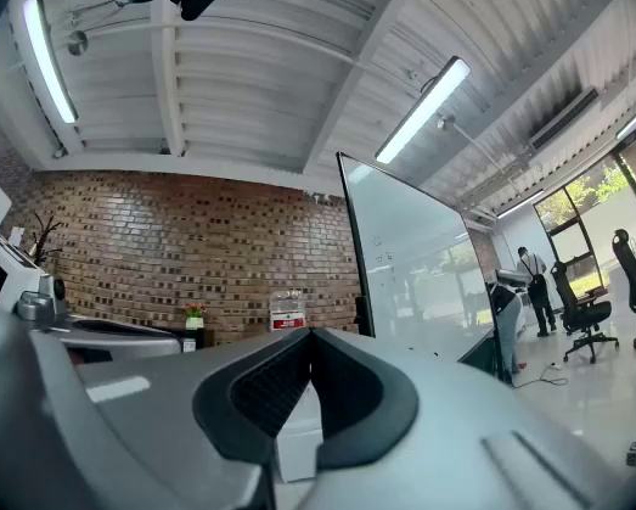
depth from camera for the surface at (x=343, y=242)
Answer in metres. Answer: 1.643 m
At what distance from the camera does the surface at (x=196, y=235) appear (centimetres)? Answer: 118.2 cm
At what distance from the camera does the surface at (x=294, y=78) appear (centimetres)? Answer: 99.0 cm
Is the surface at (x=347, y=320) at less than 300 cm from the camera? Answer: yes
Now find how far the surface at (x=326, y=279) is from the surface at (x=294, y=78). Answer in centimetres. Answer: 156.2 cm
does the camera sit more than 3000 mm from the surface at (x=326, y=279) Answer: no
